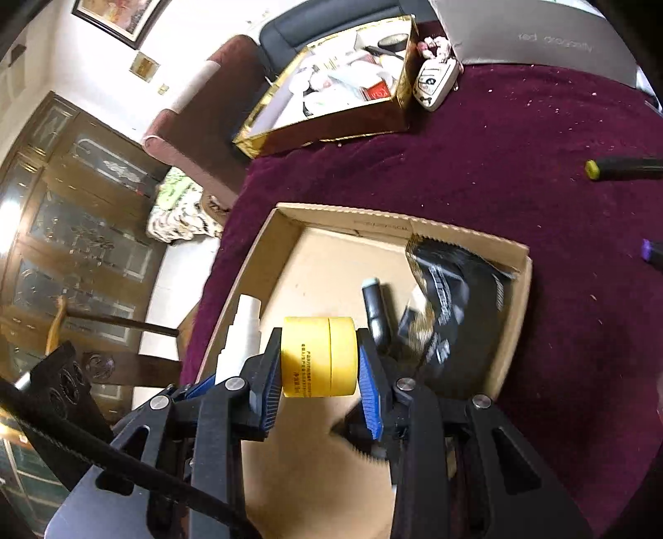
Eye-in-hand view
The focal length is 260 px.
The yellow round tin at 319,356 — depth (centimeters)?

10.1

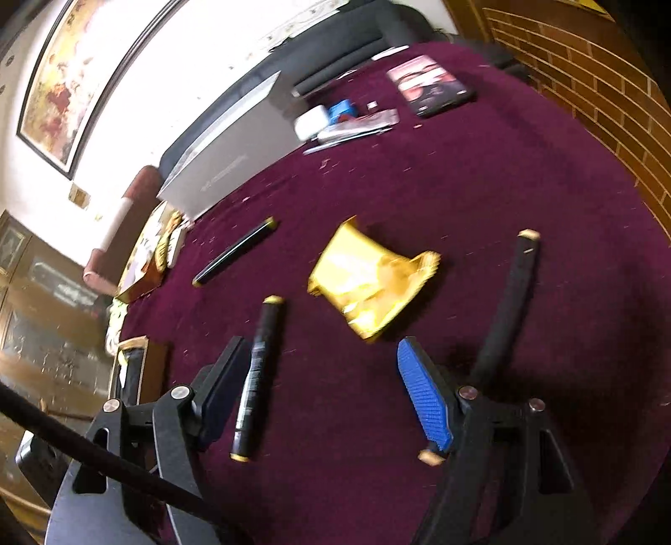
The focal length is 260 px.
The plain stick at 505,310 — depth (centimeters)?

11.6

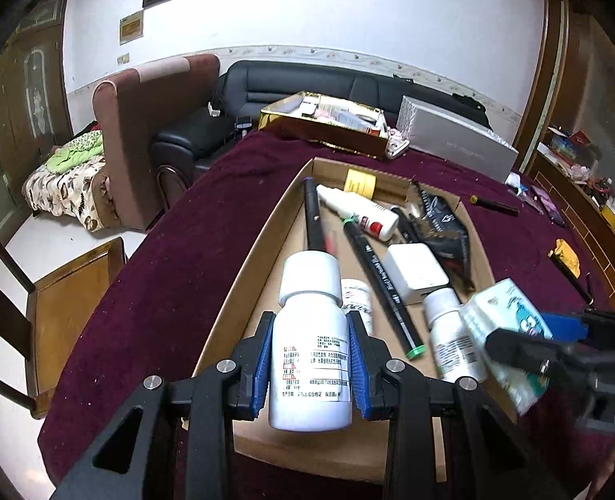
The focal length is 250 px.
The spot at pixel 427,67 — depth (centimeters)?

117.9

